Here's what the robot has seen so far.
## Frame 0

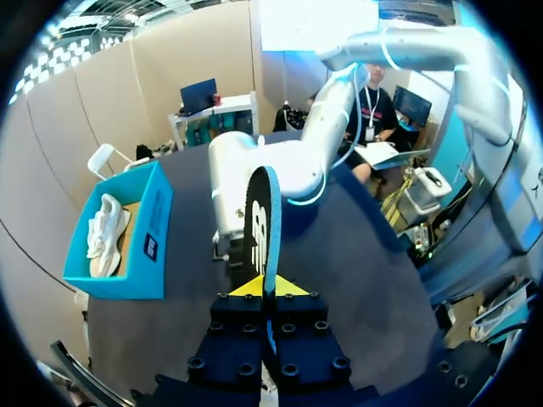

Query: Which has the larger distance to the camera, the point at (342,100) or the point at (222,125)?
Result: point at (222,125)
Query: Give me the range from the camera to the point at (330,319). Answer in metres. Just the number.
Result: 0.31
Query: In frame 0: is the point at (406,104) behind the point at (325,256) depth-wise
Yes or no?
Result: yes
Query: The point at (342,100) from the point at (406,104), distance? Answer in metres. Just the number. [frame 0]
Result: 2.15
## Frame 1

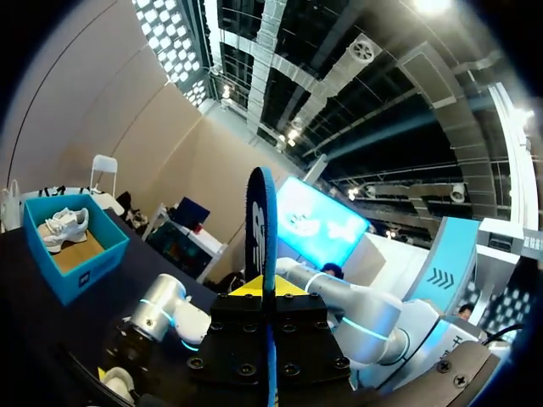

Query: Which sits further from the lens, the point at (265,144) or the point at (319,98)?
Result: point at (265,144)
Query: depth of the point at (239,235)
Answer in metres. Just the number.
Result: 2.17
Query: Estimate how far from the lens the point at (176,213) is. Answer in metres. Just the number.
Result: 1.51
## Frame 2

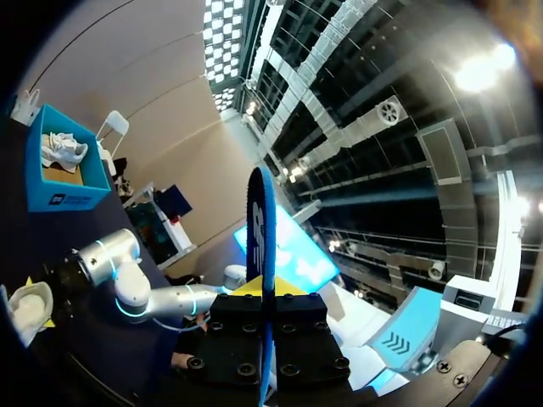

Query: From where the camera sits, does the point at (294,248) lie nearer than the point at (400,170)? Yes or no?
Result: yes
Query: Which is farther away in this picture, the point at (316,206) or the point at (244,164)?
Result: point at (316,206)
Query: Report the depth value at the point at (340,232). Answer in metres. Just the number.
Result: 6.45
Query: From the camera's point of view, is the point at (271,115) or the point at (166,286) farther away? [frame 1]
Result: point at (271,115)
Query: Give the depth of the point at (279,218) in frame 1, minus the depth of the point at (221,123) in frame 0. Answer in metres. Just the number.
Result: 0.51
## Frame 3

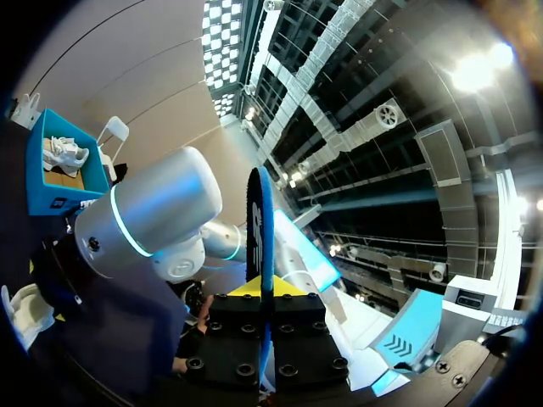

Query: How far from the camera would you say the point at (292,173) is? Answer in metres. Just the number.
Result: 7.71
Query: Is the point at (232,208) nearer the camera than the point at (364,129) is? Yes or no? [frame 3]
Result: yes
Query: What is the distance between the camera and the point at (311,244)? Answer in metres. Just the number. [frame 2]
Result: 1.74
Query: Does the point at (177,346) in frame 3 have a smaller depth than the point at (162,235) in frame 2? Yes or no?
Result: yes
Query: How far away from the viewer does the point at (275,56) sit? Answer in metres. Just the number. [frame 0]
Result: 1.34
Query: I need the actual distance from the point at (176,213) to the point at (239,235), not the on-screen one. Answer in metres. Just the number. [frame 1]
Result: 0.88
